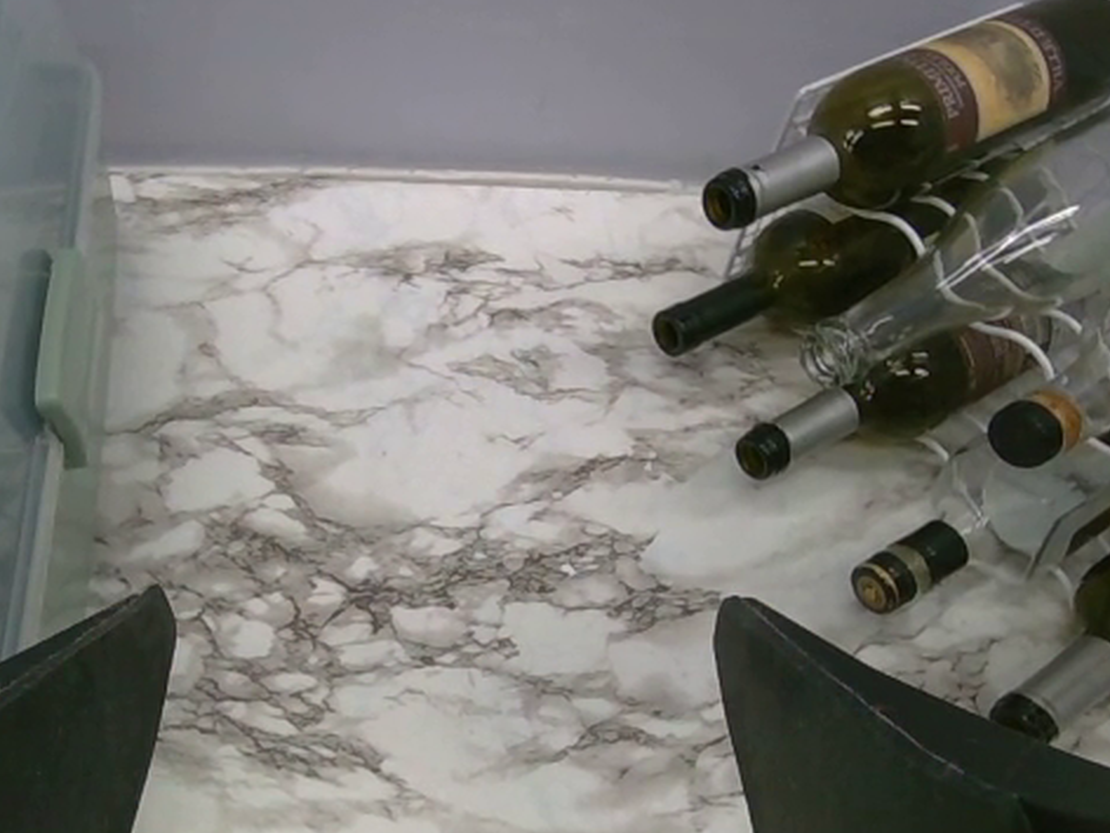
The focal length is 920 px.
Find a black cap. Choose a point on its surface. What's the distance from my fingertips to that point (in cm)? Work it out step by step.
Where the fingertips would meet: pixel (443, 618), depth ≈ 14.9 cm
Black cap: pixel (1028, 436), depth ≈ 38.5 cm
Ahead = object depth - fingertip depth = 38.5 - 14.9 = 23.6 cm
Right of the fingertips ≈ 23.6 cm
Down from the fingertips ≈ -4.6 cm
Total distance = sqrt(ahead^2 + right^2 + down^2) = sqrt(23.6^2 + 23.6^2 + (-4.6)^2) = 33.7 cm
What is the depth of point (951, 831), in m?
0.08
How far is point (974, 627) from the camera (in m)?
0.51
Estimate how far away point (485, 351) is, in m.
0.58
